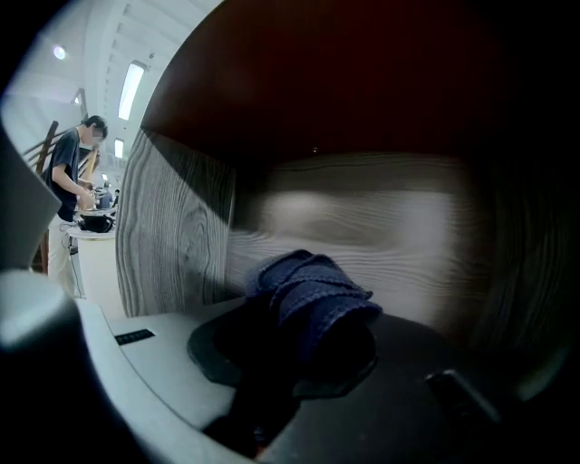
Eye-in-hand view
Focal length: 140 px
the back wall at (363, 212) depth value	0.111 m.
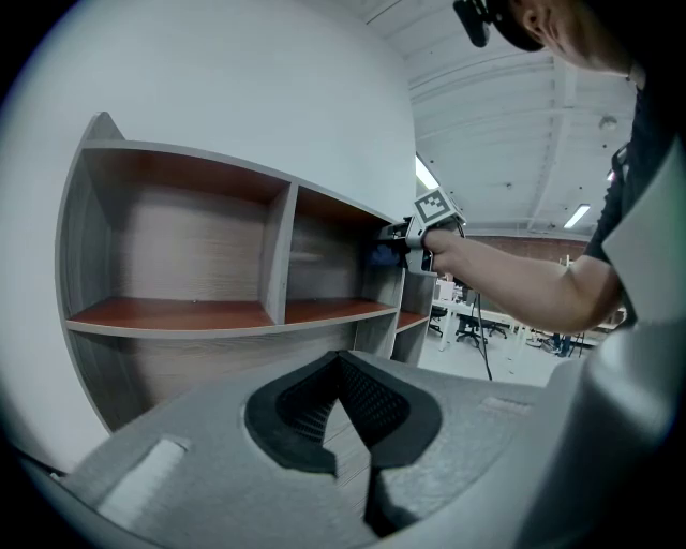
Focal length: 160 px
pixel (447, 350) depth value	2.182 m.
